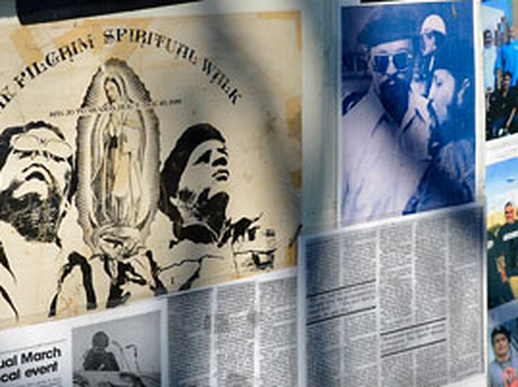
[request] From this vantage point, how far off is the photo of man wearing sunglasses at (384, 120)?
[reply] 1.74 m
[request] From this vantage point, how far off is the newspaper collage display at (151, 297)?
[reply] 1.63 m
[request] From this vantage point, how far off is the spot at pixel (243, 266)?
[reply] 1.67 m
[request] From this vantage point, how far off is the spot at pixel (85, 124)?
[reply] 1.57 m
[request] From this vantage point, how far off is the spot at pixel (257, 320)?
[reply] 1.68 m
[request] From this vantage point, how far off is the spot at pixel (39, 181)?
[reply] 1.56 m
